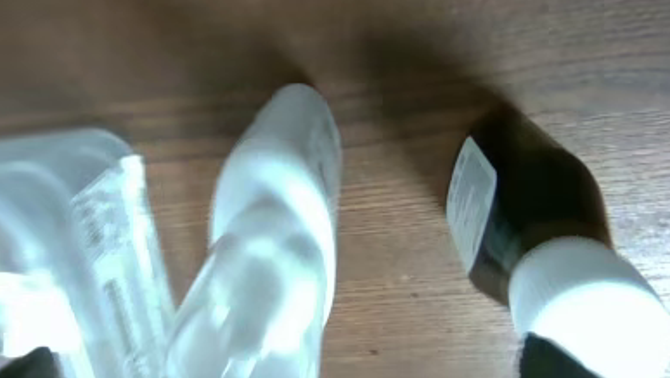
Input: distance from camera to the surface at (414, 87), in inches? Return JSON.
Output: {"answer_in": 8.7}
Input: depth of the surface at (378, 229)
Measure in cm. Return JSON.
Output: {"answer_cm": 24.4}
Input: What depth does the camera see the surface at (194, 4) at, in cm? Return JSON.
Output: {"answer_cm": 21.2}
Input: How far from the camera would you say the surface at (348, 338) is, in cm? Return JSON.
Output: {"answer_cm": 26.5}
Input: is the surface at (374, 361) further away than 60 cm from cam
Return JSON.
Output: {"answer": false}
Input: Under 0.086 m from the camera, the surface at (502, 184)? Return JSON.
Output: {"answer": false}
